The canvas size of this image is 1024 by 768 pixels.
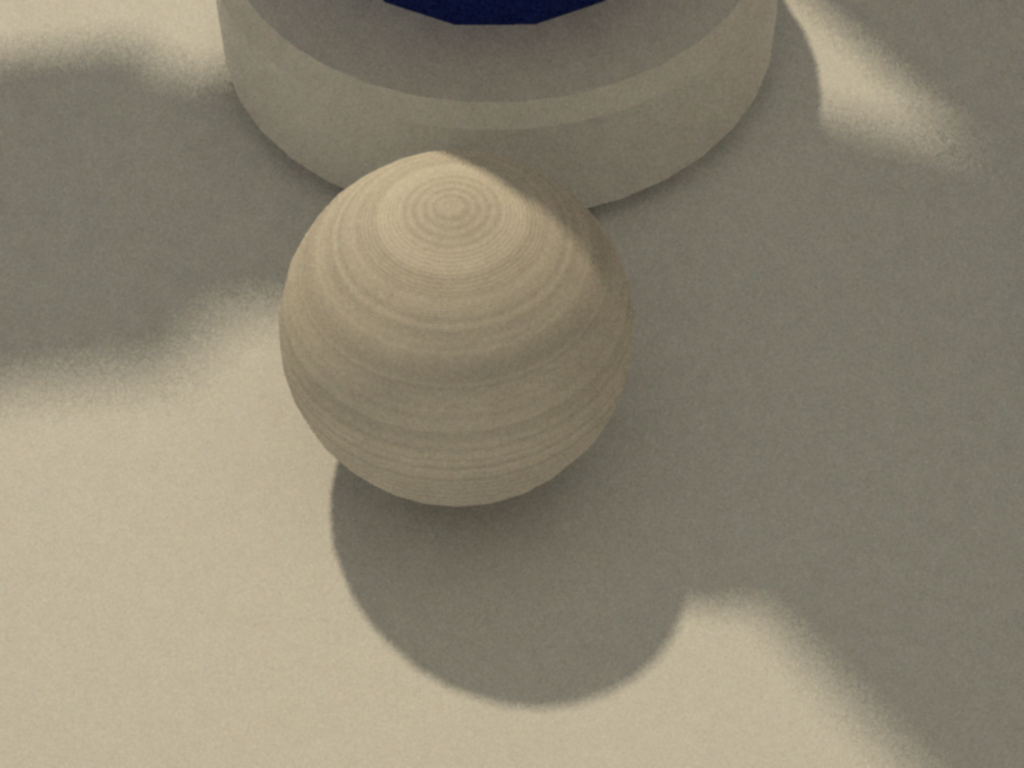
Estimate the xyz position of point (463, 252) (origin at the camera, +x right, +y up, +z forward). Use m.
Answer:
(-0.008, 0.023, 0.362)

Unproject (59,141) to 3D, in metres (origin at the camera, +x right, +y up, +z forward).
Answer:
(-0.102, 0.055, 0.471)

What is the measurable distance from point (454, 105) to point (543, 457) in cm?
9.0

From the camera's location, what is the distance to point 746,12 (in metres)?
0.45

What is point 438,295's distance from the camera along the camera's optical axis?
360 mm

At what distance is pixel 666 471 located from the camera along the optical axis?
41.3 cm

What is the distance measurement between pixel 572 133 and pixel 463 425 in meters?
0.09

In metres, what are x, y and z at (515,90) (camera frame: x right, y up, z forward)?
(0.001, 0.061, 0.430)

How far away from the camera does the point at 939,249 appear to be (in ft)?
1.47

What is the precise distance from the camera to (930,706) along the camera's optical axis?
0.38 metres

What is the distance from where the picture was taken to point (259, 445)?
418mm

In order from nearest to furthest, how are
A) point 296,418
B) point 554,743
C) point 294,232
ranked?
point 554,743, point 296,418, point 294,232

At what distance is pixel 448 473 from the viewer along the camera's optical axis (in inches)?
14.67

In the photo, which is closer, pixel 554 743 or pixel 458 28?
pixel 554 743

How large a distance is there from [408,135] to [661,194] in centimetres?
6.1

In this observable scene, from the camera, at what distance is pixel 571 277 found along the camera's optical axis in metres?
0.37

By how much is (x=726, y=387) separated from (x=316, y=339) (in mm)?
97

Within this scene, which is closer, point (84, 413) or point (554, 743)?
point (554, 743)

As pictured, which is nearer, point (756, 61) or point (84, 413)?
point (84, 413)

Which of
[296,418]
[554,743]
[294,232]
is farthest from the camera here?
[294,232]

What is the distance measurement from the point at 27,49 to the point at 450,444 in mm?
184

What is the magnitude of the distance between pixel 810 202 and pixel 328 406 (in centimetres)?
13.7

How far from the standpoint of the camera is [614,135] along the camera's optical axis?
17.21 inches
